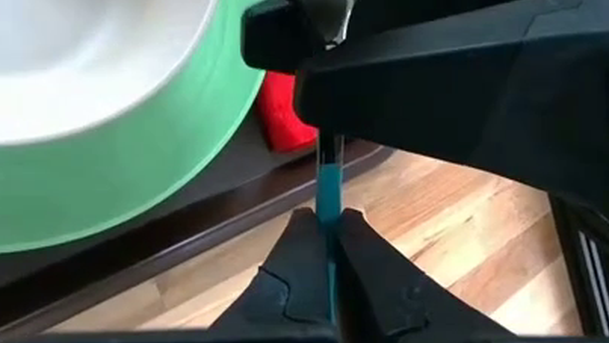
Query: Give the depth of the surface at (544, 274) relative to the camera. Give it in inches. Round it.
Result: roughly 18 in
Query: Depth estimate for the thin teal handle @ (328, 203), please. Give it in inches. Round it.
Result: roughly 4 in
Query: I'd like the distance from the camera to the surface at (173, 160). Give it in inches. Round it.
Result: roughly 9 in
